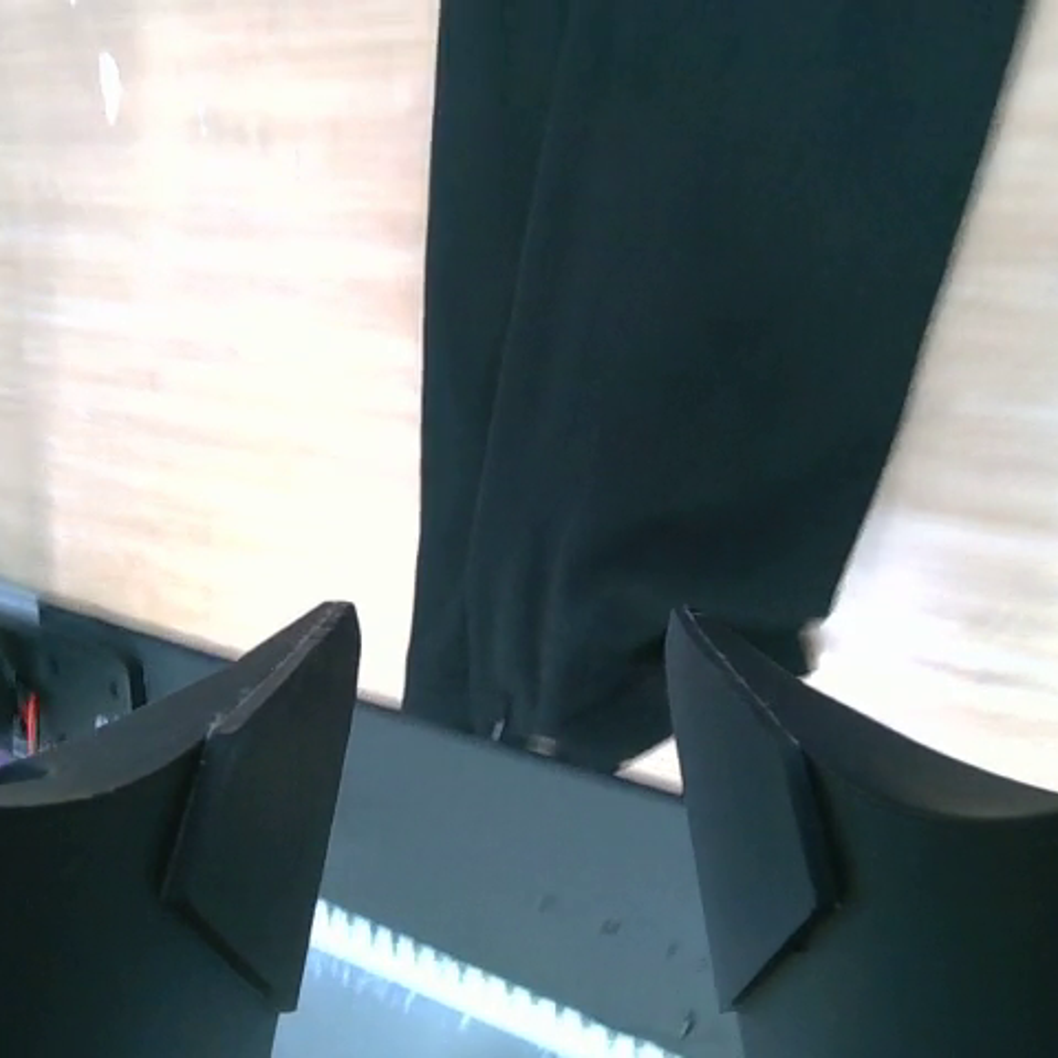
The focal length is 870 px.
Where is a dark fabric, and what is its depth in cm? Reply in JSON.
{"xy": [699, 199], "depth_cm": 24.3}
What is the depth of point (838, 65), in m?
0.220
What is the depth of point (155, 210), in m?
0.332
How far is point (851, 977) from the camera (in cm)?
6.8
